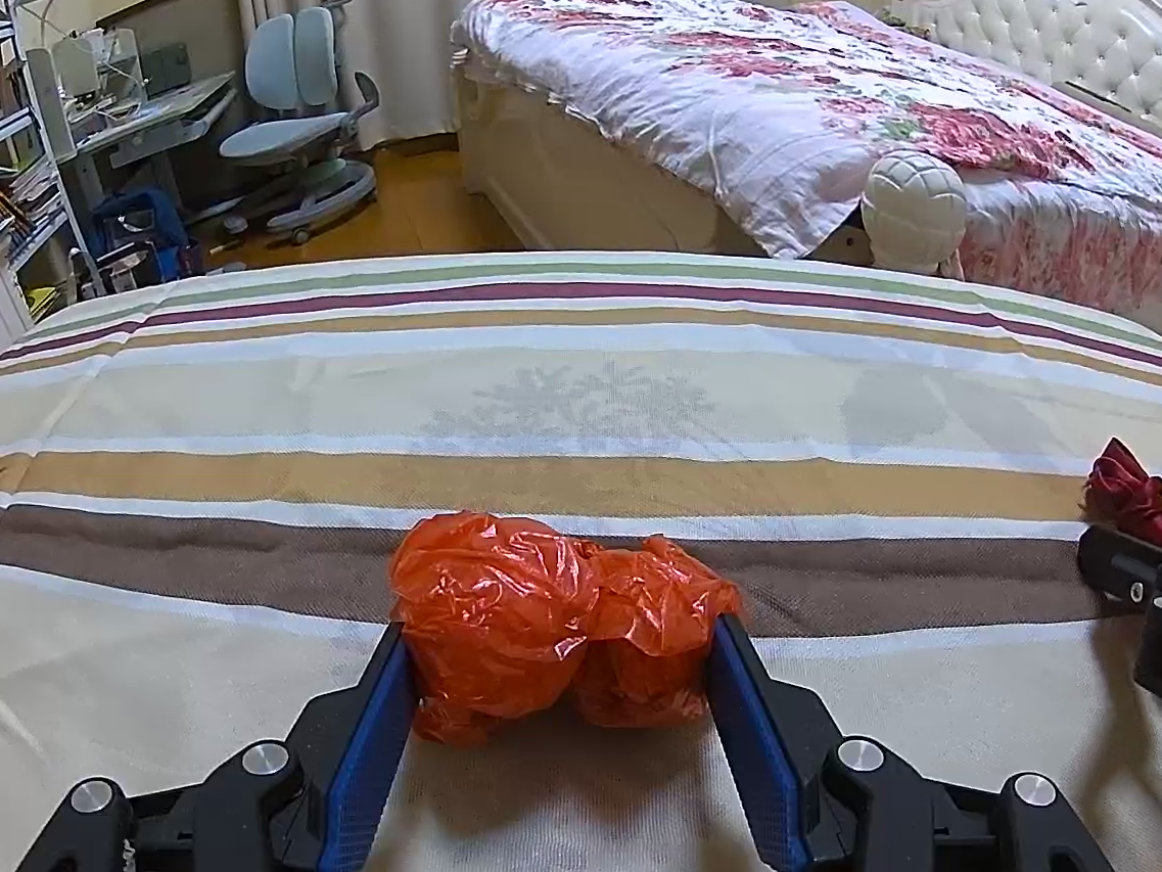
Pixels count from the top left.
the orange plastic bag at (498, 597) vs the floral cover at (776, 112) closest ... the orange plastic bag
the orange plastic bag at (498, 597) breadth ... 3.2 cm
